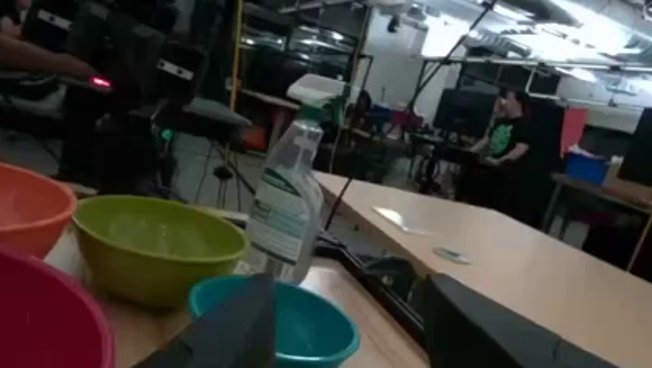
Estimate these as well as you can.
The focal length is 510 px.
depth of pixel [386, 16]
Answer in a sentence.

The distance between the camera and pixel [386, 16] comes out to 553.6 cm.

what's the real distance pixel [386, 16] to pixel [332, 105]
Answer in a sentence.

Measured point to point, pixel [386, 16] and pixel [332, 105] are 520.3 cm apart.

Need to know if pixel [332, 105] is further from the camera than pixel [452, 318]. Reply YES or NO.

YES

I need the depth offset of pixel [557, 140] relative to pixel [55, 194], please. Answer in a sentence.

Measured from the camera, pixel [557, 140] sits behind pixel [55, 194] by 325.7 cm.

